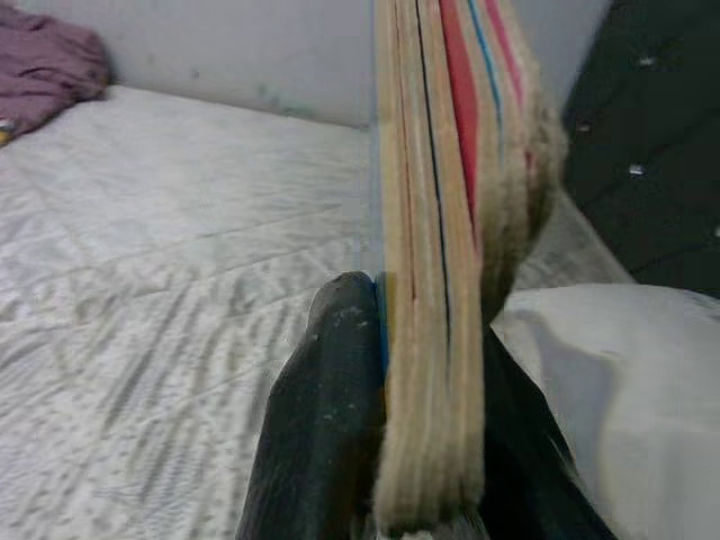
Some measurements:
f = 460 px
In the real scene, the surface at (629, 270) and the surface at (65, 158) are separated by 111.8 cm, point to point.
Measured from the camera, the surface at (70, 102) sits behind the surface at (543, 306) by 45.3 cm.
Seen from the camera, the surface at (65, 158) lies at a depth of 88.5 cm.
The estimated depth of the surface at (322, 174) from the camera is 100.9 cm.
